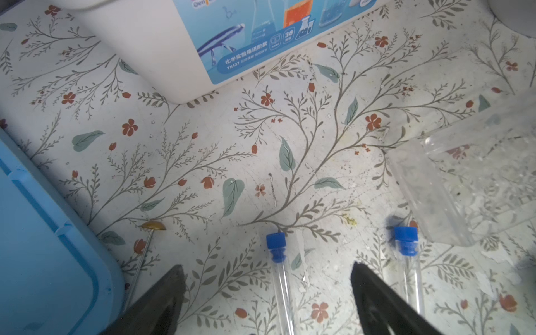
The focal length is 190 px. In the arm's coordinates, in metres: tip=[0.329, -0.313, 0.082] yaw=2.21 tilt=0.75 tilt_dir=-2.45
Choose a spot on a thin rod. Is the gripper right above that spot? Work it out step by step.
Thin rod: pixel (145, 249)
Spot straight below the gripper: (270, 257)
Error right in the picture: about -0.107 m
Error up in the picture: about 0.005 m
Picture right, in the arm's axes = (cos(yaw), sin(yaw)) = (cos(2.21), sin(2.21)) = (-0.597, 0.803)
Picture up, in the arm's axes = (-sin(yaw), cos(yaw)) = (-0.803, -0.597)
Move = error right * picture right + error up * picture up = -0.107 * (-0.597, 0.803) + 0.005 * (-0.803, -0.597) = (0.060, -0.089) m
Goal = tip + move = (0.329, -0.313) + (0.060, -0.089) = (0.389, -0.402) m
Length of the move = sqrt(0.060^2 + (-0.089)^2) = 0.107 m
Lined up (within 0.02 m)? 0.107 >= 0.02, so no
